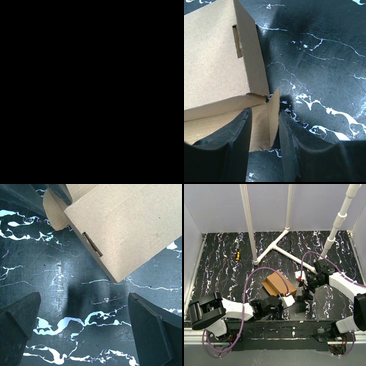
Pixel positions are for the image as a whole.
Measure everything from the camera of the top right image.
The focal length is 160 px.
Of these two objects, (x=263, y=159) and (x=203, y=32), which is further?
(x=263, y=159)

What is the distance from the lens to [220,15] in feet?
0.462

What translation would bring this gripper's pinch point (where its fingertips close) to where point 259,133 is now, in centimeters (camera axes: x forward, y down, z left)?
(1.0, 2.2, 0.6)

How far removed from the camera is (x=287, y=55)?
0.578 feet

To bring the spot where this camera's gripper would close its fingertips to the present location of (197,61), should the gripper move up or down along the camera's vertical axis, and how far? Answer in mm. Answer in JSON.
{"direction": "up", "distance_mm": 46}

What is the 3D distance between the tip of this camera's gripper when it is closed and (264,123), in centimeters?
1.9

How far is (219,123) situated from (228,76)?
0.070 metres

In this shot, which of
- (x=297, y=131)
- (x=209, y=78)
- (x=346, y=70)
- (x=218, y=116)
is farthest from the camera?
(x=218, y=116)

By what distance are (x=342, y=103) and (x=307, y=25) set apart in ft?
0.286

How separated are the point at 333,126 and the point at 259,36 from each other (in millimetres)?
125

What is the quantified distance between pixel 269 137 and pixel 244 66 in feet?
0.235

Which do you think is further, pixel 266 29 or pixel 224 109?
pixel 266 29

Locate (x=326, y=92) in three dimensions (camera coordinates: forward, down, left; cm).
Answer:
(16.1, 0.2, -5.0)

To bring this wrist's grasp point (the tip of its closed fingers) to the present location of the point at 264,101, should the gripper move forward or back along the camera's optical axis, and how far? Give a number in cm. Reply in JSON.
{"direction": "forward", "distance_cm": 2.0}

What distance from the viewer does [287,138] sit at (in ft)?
0.272

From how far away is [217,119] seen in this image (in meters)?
0.180

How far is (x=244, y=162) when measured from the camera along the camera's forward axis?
0.310 ft

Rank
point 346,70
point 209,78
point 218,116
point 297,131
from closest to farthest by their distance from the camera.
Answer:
1. point 297,131
2. point 209,78
3. point 346,70
4. point 218,116

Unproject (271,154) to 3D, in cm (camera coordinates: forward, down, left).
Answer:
(16.7, 6.5, 0.3)

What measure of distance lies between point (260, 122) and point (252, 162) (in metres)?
0.046

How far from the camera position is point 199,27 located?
0.145m

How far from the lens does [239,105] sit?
0.156m

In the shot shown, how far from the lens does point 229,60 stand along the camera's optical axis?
133 millimetres

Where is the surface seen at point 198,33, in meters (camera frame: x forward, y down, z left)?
(0.145, -0.053, 0.070)

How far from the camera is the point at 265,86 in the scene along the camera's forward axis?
0.544 ft

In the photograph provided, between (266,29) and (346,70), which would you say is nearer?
(346,70)

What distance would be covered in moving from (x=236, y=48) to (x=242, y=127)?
0.223 ft
